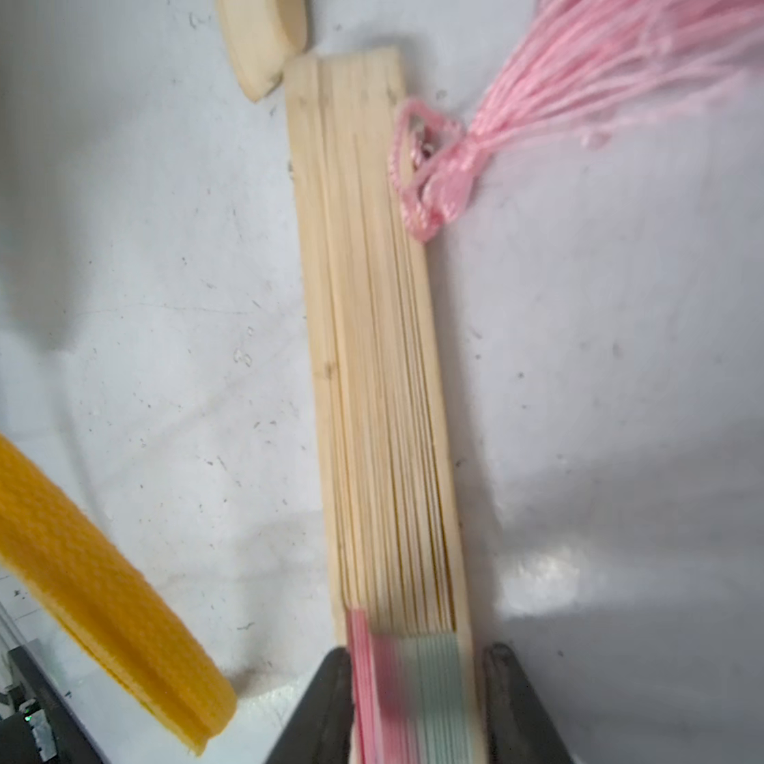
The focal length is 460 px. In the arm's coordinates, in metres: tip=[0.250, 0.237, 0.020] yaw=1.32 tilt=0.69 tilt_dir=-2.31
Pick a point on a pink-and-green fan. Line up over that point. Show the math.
Pink-and-green fan: pixel (385, 389)
Spot straight below the gripper: (426, 671)
Offset right in the image ≈ -0.010 m
Offset up in the image ≈ 0.054 m
Image right, in the arm's axes = (cos(yaw), sin(yaw)) = (cos(1.32), sin(1.32)) = (0.248, 0.969)
Image up, in the arm's axes = (-sin(yaw), cos(yaw)) = (-0.969, 0.248)
Move = offset right × image right + offset up × image up = -0.010 × (0.248, 0.969) + 0.054 × (-0.969, 0.248) = (-0.055, 0.004) m
New position = tip + move = (0.250, 0.237) + (-0.055, 0.004) = (0.195, 0.241) m
Distance to move = √((-0.055)² + 0.004²) = 0.055 m
Lined up already (within 0.02 m)? 0.055 ≥ 0.02, so no
